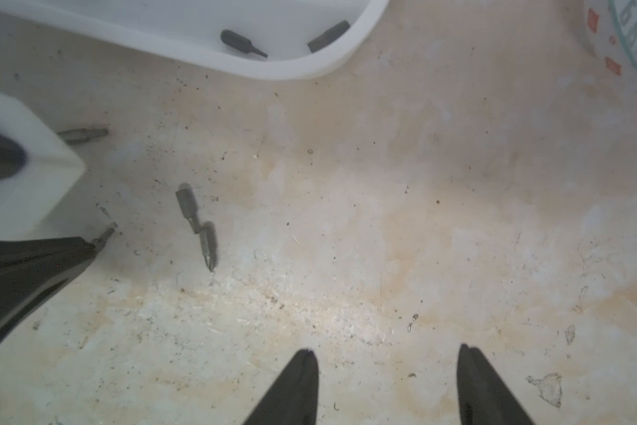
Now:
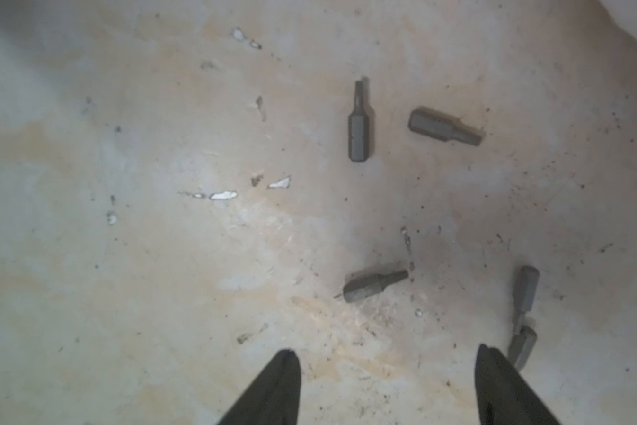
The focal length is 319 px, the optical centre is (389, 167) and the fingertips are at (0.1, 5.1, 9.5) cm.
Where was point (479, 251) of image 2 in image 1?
[150, 195]
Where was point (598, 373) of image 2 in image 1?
[272, 235]
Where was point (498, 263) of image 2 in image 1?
[165, 197]
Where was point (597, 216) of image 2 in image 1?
[207, 140]
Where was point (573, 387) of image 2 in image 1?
[262, 252]
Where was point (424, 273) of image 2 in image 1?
[126, 225]
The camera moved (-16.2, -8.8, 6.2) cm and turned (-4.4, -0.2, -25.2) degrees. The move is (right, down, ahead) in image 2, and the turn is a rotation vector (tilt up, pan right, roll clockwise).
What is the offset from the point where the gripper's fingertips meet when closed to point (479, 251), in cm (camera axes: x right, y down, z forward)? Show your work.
Match in image 1: (150, 195)
Lens distortion: small
Without the rotation = (150, 195) rotated by (4.4, 0.2, 25.2) degrees = (166, 66)
Shift in x = 166 - 479 = -313 px
Pixels from centre = 166 - 389 = -223 px
Depth = (focal length · move right - pixels from centre · move ahead) / shift = (319 · (-16.2) - (-223) · 6.2) / (-313) = (-5167.8 - (-1382.6)) / (-313) = -3785.2 / (-313) = 12.1 cm
Right of the camera ≈ 3.4 cm
Down from the camera ≈ 3.0 cm
Offset = (right, down, depth) - fingertips = (3.4, 3.0, 12.1) - (0.1, 5.1, 9.5) = (3.3, -2.1, 2.6) cm
Between the fingers? no
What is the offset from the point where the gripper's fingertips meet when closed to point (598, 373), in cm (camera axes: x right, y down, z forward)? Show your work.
Match in image 1: (272, 235)
Lens distortion: small
Without the rotation = (272, 235) rotated by (4.4, 0.2, 25.2) degrees = (262, 155)
Shift in x = 262 - 598 = -336 px
Pixels from centre = 262 - 389 = -127 px
Depth = (focal length · move right - pixels from centre · move ahead) / shift = (319 · (-16.2) - (-127) · 6.2) / (-336) = (-5167.8 - (-787.4)) / (-336) = -4380.4 / (-336) = 13.0 cm
Right of the camera ≈ 8.6 cm
Down from the camera ≈ 7.8 cm
Offset = (right, down, depth) - fingertips = (8.6, 7.8, 13.0) - (0.1, 5.1, 9.5) = (8.5, 2.7, 3.5) cm
Between the fingers? no
